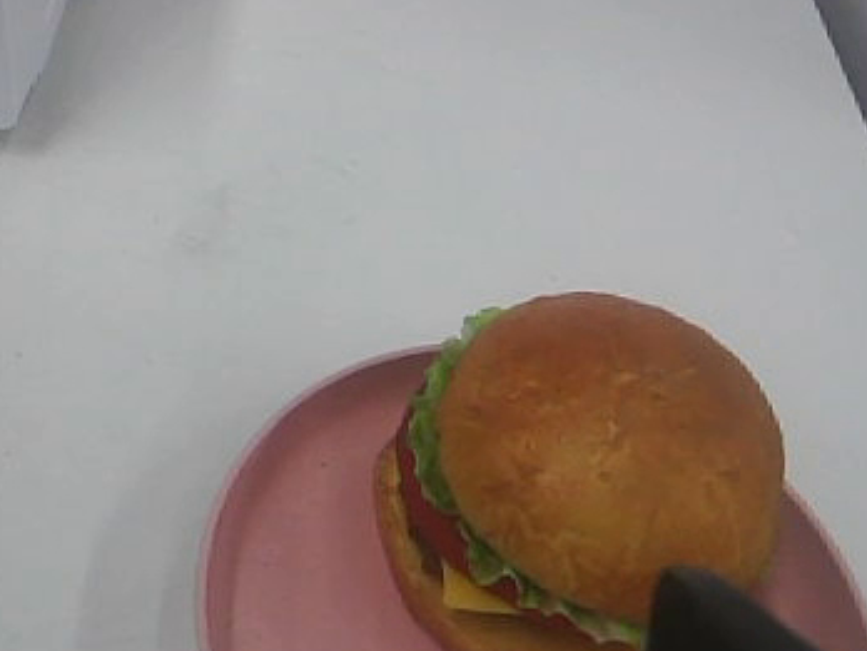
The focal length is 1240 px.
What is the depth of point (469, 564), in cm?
34.9
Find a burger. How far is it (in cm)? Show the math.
Pixel: (586, 445)
Endpoints: (405, 601), (738, 359)
Size in pixels = √((738 − 405)² + (601 − 359)²) = 412 px
Actual size ≈ 11.9 cm
Distance from the camera = focal length × actual size / size in pixels = 1240 × 11.9 / 412 = 35.8 cm
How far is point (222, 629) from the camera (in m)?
0.37
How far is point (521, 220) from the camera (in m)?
0.52
